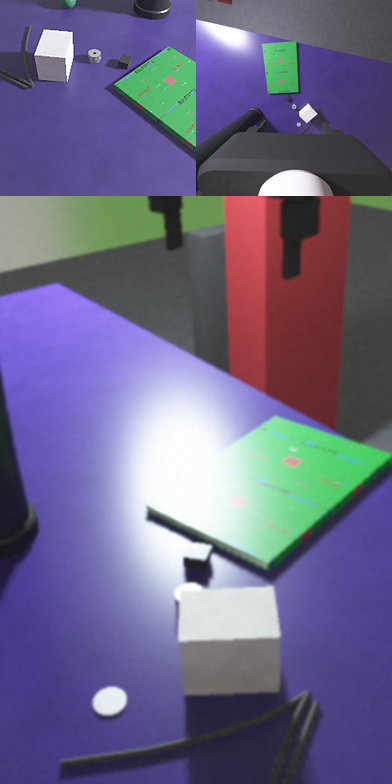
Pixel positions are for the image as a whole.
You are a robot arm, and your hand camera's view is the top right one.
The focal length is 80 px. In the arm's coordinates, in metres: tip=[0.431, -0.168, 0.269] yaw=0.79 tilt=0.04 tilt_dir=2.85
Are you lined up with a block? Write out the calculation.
Block: pixel (287, 98)
Going straight down, the gripper lands at: (295, 96)
Error right in the picture ≈ -0.042 m
Error up in the picture ≈ -0.010 m
Picture right, in the arm's axes = (cos(yaw), sin(yaw)) = (cos(0.79), sin(0.79)) = (0.704, 0.710)
Picture up, in the arm's axes = (-sin(yaw), cos(yaw)) = (-0.710, 0.704)
Move = error right * picture right + error up * picture up = -0.042 * (0.704, 0.710) + (-0.010) * (-0.710, 0.704) = (-0.022, -0.037) m
Goal = tip + move = (0.431, -0.168) + (-0.022, -0.037) = (0.409, -0.205) m
Length of the move = sqrt((-0.022)^2 + (-0.037)^2) = 0.043 m
Lined up (within 0.02 m)? 0.043 >= 0.02, so no
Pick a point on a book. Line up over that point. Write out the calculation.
Book: pixel (281, 67)
Going straight down, the gripper lands at: (295, 96)
Error right in the picture ≈ -0.076 m
Error up in the picture ≈ 0.148 m
Picture right, in the arm's axes = (cos(yaw), sin(yaw)) = (cos(0.79), sin(0.79)) = (0.704, 0.710)
Picture up, in the arm's axes = (-sin(yaw), cos(yaw)) = (-0.710, 0.704)
Move = error right * picture right + error up * picture up = -0.076 * (0.704, 0.710) + 0.148 * (-0.710, 0.704) = (-0.159, 0.050) m
Goal = tip + move = (0.431, -0.168) + (-0.159, 0.050) = (0.272, -0.118) m
Length of the move = sqrt((-0.159)^2 + 0.050^2) = 0.167 m
Lined up to begin with (within 0.02 m)? 0.167 >= 0.02, so no
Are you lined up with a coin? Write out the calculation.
Coin: pixel (298, 124)
Going straight down, the gripper lands at: (295, 96)
Error right in the picture ≈ 0.025 m
Error up in the picture ≈ -0.169 m
Picture right, in the arm's axes = (cos(yaw), sin(yaw)) = (cos(0.79), sin(0.79)) = (0.704, 0.710)
Picture up, in the arm's axes = (-sin(yaw), cos(yaw)) = (-0.710, 0.704)
Move = error right * picture right + error up * picture up = 0.025 * (0.704, 0.710) + (-0.169) * (-0.710, 0.704) = (0.138, -0.101) m
Goal = tip + move = (0.431, -0.168) + (0.138, -0.101) = (0.569, -0.269) m
Length of the move = sqrt(0.138^2 + (-0.101)^2) = 0.171 m
Lined up (within 0.02 m)? 0.171 >= 0.02, so no
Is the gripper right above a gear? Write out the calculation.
Gear: pixel (293, 107)
Going straight down, the gripper lands at: (295, 96)
Error right in the picture ≈ -0.007 m
Error up in the picture ≈ -0.060 m
Picture right, in the arm's axes = (cos(yaw), sin(yaw)) = (cos(0.79), sin(0.79)) = (0.704, 0.710)
Picture up, in the arm's axes = (-sin(yaw), cos(yaw)) = (-0.710, 0.704)
Move = error right * picture right + error up * picture up = -0.007 * (0.704, 0.710) + (-0.060) * (-0.710, 0.704) = (0.038, -0.047) m
Goal = tip + move = (0.431, -0.168) + (0.038, -0.047) = (0.469, -0.215) m
Length of the move = sqrt(0.038^2 + (-0.047)^2) = 0.060 m
Lined up (within 0.02 m)? 0.060 >= 0.02, so no
